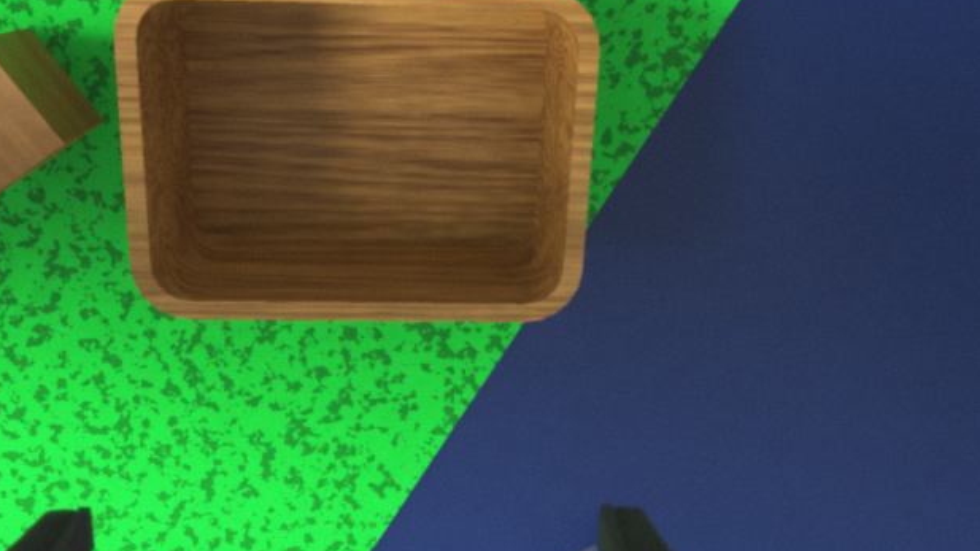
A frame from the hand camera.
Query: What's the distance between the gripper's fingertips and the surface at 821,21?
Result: About 20.0 cm
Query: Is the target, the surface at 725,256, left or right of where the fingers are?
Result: Right
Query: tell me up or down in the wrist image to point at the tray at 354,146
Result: Up
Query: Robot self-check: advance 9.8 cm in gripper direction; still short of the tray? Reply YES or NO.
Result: YES
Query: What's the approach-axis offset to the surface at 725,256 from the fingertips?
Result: About 15.0 cm
